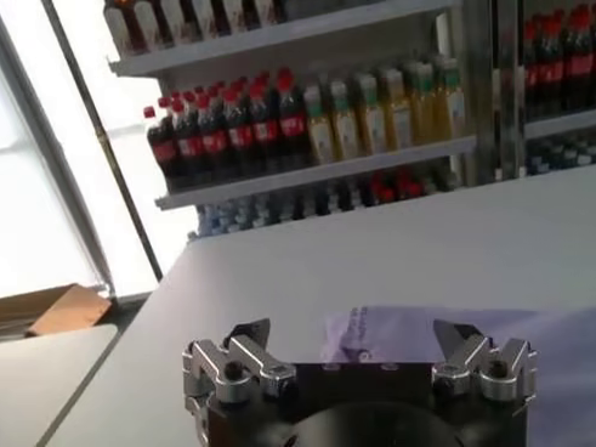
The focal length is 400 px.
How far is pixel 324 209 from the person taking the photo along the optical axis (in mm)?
1236

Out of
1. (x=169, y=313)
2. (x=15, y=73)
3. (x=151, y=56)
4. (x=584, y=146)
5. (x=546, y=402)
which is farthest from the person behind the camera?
(x=15, y=73)

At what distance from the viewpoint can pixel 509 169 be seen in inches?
37.63

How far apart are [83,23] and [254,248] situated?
1487 millimetres

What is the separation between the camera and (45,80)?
1.692m

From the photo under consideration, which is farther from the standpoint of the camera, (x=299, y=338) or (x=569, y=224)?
(x=569, y=224)

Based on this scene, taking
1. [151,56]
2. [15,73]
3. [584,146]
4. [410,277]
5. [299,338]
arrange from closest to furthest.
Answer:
[299,338] → [410,277] → [151,56] → [584,146] → [15,73]

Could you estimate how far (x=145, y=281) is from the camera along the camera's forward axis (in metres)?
2.066

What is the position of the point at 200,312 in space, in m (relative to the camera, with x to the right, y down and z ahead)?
(-0.102, 0.095, 0.433)

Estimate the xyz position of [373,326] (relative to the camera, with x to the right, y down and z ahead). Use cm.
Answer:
(6.4, 8.7, 33.4)

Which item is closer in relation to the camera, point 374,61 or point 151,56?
point 151,56

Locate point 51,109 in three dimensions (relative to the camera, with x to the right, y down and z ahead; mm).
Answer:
(-1020, -471, 1740)

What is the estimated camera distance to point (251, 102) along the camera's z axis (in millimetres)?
1060

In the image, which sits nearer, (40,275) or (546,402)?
(546,402)

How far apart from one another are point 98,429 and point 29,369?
0.438 feet

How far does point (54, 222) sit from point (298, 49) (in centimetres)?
143.4

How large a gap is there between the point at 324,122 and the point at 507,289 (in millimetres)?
788

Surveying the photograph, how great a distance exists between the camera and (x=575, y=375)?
0.252m

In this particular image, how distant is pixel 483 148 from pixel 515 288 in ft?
2.493

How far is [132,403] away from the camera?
33.3cm

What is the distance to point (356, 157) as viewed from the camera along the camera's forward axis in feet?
3.565

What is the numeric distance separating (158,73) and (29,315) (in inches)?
58.71

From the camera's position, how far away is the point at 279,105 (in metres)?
1.054
